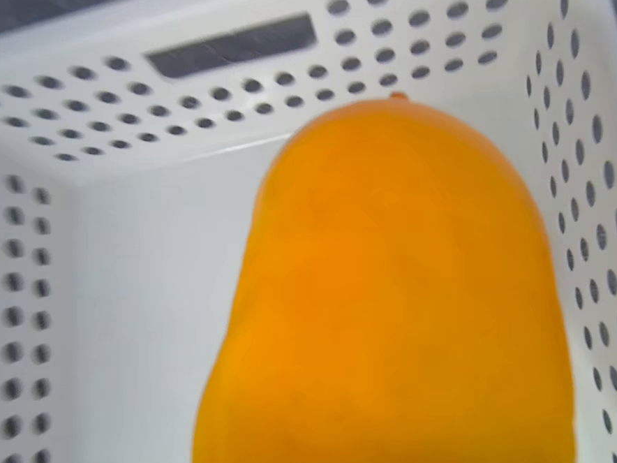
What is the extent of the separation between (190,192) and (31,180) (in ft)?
0.246

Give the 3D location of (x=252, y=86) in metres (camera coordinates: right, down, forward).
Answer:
(-0.023, -0.058, 0.214)

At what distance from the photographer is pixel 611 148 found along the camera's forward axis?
0.455 ft

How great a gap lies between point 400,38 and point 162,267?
14.4 cm

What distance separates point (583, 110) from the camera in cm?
15.6

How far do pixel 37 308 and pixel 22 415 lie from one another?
4.5cm

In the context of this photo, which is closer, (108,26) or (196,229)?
(108,26)

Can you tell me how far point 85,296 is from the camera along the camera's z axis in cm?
24.0

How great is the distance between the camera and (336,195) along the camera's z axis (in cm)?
6.8

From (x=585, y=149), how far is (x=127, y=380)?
213 millimetres

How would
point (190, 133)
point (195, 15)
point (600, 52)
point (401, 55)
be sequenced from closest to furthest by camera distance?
point (600, 52) < point (195, 15) < point (401, 55) < point (190, 133)

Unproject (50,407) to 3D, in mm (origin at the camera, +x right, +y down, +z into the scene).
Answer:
(-118, 77, 219)

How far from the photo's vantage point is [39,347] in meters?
0.223

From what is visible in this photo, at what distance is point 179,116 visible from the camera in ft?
0.726

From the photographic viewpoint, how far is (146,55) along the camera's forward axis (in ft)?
0.626

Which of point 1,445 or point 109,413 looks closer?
point 1,445

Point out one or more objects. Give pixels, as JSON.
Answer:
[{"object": "orange mango", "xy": [380, 383]}]

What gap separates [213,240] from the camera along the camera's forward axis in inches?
9.02
